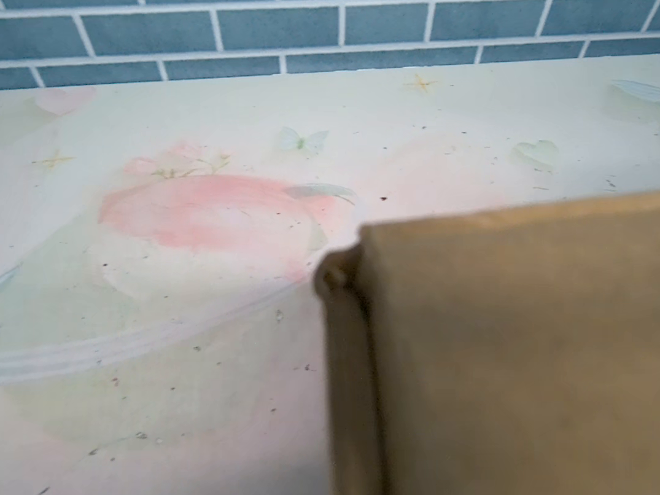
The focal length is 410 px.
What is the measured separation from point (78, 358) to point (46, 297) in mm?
53

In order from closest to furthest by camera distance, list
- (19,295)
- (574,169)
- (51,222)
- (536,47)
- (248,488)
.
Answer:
(248,488) → (19,295) → (51,222) → (574,169) → (536,47)

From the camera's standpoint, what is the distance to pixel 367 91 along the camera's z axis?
0.419 meters

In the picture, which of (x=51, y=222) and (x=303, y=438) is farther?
(x=51, y=222)

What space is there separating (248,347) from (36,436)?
0.106 meters

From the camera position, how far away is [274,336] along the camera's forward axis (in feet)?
0.759

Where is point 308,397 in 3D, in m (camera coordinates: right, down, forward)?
(-0.011, 0.073, 0.206)

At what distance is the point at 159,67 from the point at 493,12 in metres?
0.357

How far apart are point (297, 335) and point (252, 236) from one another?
0.276 ft

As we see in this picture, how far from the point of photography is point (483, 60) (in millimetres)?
483

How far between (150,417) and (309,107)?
0.951 ft

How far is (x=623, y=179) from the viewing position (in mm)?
323

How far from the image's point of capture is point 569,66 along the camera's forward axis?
45.4 cm

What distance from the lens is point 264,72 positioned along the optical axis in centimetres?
47.5

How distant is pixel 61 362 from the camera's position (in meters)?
0.224

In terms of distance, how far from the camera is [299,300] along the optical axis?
249 mm

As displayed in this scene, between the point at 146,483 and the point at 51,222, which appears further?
the point at 51,222

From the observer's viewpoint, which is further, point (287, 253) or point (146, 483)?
point (287, 253)

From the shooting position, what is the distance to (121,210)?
307 mm

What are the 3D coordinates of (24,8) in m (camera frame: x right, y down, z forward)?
(-0.281, -0.204, 0.416)

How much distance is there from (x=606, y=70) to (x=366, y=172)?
309 mm

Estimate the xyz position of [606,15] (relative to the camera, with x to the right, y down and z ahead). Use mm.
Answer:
(304, -234, 472)

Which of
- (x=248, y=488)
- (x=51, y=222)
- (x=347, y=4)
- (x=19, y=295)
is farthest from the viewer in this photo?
(x=347, y=4)
